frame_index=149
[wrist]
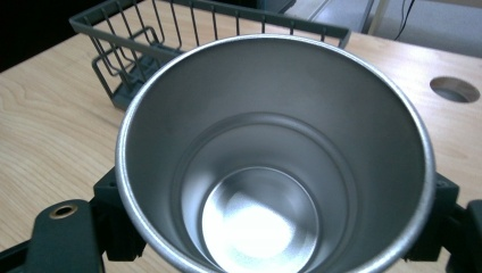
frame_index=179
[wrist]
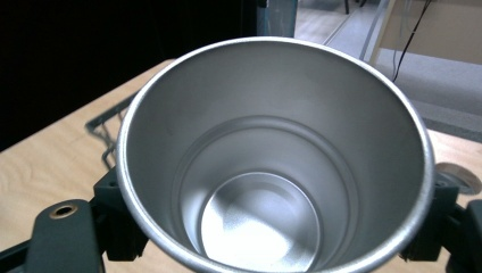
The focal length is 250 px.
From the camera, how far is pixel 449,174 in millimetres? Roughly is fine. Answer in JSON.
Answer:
{"result_mm": 312}
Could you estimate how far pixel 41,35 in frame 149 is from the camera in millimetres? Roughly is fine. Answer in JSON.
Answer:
{"result_mm": 828}
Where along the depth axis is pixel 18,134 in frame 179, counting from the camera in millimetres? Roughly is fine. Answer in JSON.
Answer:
{"result_mm": 891}
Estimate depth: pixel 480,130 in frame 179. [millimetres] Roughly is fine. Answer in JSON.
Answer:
{"result_mm": 1273}
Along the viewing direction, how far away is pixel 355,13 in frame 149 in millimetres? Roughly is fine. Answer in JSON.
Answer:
{"result_mm": 1808}
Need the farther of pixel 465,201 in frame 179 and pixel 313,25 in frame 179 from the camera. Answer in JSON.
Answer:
{"result": "pixel 313,25 in frame 179"}
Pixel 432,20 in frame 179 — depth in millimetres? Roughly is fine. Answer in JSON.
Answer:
{"result_mm": 1159}
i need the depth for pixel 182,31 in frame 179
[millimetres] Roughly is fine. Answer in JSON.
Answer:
{"result_mm": 1249}
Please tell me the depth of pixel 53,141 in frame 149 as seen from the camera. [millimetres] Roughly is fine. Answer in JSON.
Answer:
{"result_mm": 267}
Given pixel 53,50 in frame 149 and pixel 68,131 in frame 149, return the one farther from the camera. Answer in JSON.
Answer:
{"result": "pixel 53,50 in frame 149"}
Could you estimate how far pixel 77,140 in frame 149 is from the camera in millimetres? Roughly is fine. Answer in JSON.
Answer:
{"result_mm": 267}
